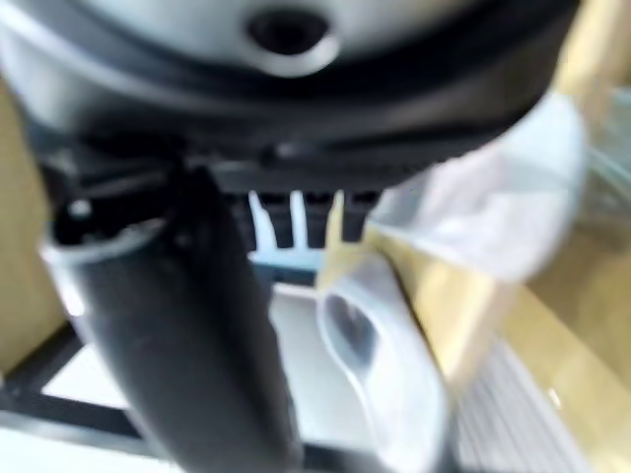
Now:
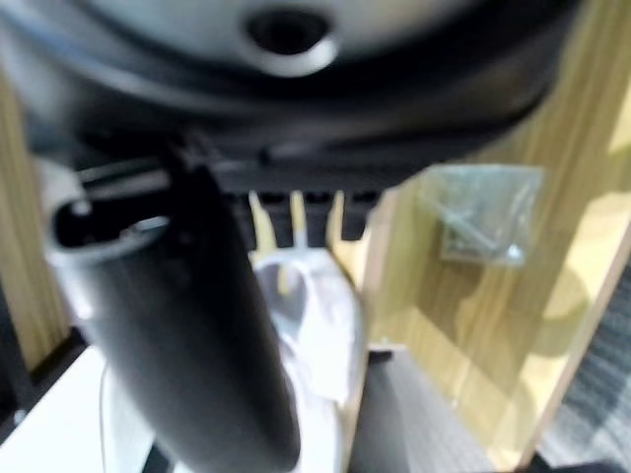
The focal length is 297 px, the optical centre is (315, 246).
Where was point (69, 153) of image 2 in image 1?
on the gripper
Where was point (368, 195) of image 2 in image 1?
on the gripper
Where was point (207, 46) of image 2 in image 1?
on the gripper
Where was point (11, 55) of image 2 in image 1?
on the gripper
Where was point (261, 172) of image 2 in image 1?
on the gripper
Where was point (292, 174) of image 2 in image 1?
on the gripper
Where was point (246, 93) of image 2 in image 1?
on the gripper
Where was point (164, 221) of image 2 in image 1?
on the gripper
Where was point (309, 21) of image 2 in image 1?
on the gripper
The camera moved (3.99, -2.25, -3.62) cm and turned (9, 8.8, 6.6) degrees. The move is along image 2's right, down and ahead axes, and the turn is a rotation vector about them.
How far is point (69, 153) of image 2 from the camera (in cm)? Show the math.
Same point in image 1: it moves with the camera, so can't triangulate
Depth by eye ≈ 5.9 cm
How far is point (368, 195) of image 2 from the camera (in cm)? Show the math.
Same point in image 1: it moves with the camera, so can't triangulate
Depth by eye ≈ 10.2 cm
